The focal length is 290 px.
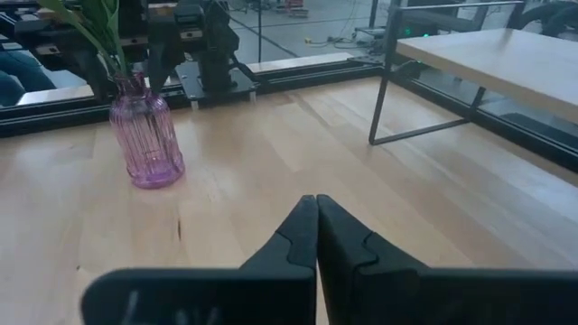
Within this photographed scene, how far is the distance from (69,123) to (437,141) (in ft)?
1.870

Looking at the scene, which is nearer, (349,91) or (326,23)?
(349,91)

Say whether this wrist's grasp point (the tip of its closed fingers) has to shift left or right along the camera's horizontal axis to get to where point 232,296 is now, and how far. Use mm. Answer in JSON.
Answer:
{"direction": "left", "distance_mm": 17}

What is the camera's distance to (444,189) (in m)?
0.348

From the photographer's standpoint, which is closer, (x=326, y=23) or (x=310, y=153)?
(x=310, y=153)

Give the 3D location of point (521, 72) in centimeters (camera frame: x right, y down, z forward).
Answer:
(20.4, -7.6, 25.2)

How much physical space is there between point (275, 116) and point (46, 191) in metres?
0.326

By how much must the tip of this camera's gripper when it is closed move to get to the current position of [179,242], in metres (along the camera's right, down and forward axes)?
(-0.115, 0.061, 0.171)

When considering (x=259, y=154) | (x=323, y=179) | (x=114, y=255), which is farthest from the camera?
(x=259, y=154)

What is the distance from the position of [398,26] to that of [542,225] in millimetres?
263

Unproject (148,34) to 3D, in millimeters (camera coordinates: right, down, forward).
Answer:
(-144, -130, 301)

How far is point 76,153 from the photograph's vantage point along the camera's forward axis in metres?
0.399

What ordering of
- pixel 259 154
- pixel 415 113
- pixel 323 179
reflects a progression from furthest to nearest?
pixel 415 113
pixel 259 154
pixel 323 179

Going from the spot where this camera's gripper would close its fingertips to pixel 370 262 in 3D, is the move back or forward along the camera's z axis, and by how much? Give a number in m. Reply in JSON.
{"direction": "back", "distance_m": 0.049}

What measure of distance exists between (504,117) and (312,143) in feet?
1.045

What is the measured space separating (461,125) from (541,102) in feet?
0.894

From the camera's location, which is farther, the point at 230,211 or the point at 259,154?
the point at 259,154

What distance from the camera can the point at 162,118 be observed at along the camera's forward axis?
0.313 m

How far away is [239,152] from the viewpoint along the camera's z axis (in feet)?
1.336

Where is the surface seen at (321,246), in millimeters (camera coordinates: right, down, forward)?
(10, 26, 87)

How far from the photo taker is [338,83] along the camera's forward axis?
622 millimetres

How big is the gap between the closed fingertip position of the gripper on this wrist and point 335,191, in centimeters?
23.8

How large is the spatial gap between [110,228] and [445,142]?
0.451 m

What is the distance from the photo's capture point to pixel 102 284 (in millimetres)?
33

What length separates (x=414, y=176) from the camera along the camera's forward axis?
36.7 cm

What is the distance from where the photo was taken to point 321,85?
2.005 ft

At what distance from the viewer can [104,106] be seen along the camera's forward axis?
48.1 cm
